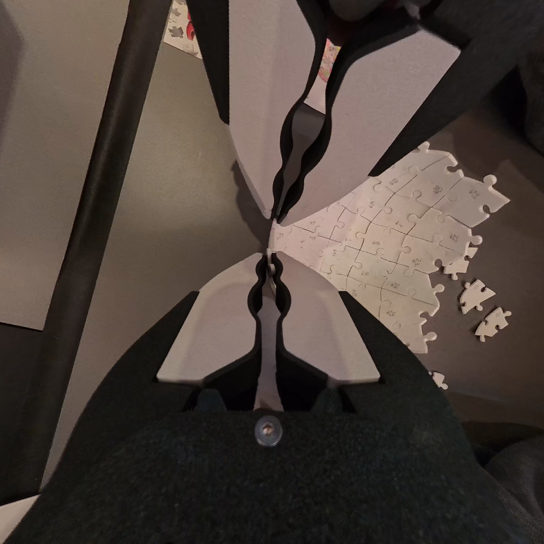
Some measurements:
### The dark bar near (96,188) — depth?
162 millimeters

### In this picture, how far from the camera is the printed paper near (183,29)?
162 millimeters

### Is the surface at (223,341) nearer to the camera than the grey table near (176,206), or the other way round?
the surface at (223,341)

